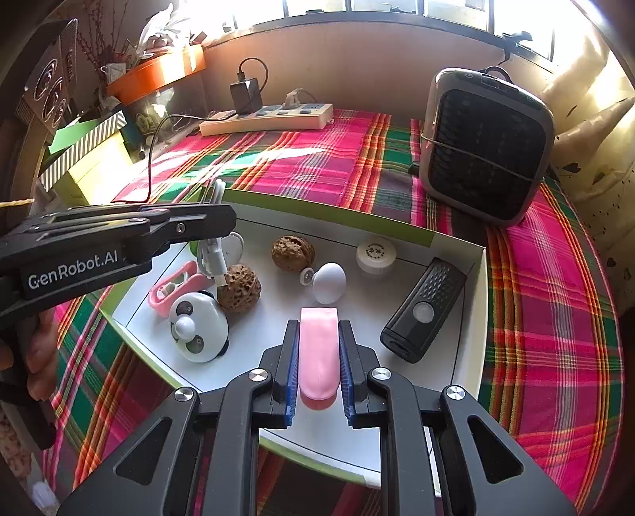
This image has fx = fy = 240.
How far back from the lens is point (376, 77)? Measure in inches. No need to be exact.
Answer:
around 14 in
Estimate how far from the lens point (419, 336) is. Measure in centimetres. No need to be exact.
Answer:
around 12 cm
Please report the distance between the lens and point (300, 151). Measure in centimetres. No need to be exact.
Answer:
around 29 cm
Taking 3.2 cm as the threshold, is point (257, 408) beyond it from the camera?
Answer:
yes
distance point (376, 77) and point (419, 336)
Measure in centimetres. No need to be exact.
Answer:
around 48 cm
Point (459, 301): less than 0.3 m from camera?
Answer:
yes
